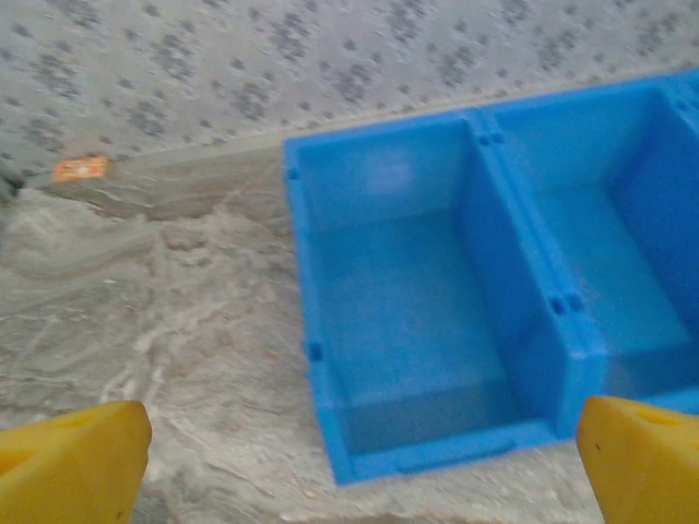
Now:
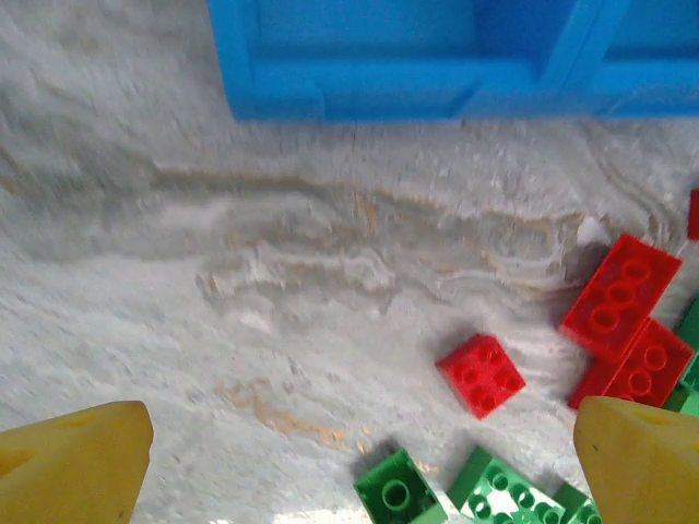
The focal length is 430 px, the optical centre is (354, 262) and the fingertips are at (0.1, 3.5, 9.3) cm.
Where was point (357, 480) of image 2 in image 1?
out of view
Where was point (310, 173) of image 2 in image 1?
[397, 507]
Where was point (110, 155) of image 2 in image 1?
[248, 510]
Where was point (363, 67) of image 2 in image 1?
[426, 448]
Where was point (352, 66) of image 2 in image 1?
[419, 449]
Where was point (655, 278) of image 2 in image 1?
out of view
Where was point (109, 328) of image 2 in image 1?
out of view
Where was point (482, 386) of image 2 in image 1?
out of view
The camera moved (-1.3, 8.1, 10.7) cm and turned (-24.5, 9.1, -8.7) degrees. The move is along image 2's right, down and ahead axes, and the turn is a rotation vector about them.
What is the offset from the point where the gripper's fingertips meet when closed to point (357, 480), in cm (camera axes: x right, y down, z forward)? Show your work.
Match in image 1: out of view, so can't triangulate
Depth ≈ 22.3 cm
Right of the camera = (x − centre x) × depth / focal length = (357 − 354) × 22.3 / 430 = 0.2 cm
Down from the camera = (y − centre y) × depth / focal length = (480 − 262) × 22.3 / 430 = 11.3 cm
From the fingertips = (right, down, depth) − fingertips = (0.2, 11.3, 22.3) − (0.1, 3.5, 9.3) = (0.1, 7.8, 13.0) cm
Is that point where the fingertips would close? no
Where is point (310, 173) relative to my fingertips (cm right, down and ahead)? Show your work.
Match in image 1: (397, 507)
Lens distortion: small
Without the rotation = (397, 507) rotated by (24.5, -9.1, 8.7) degrees = (307, 300)
Parallax in y = 300 − 173 = 127 px
Pixels from centre = 300 − 262 = 38 px
Depth = (focal length × move down − pixels from centre × move ahead) / parallax = (430 × 8.1 − 38 × 10.7) / 127 = (3483 − 406.6) / 127 = 3076.4 / 127 = 24.2 cm
Right of the camera = (x − centre x) × depth / focal length = (310 − 354) × 24.2 / 430 = -2.5 cm
Down from the camera = (y − centre y) × depth / focal length = (173 − 262) × 24.2 / 430 = -5.0 cm
From the fingertips = (right, down, depth) − fingertips = (-2.5, -5.0, 24.2) − (0.1, 3.5, 9.3) = (-2.6, -8.5, 14.9) cm
Is that point where the fingertips would close? no
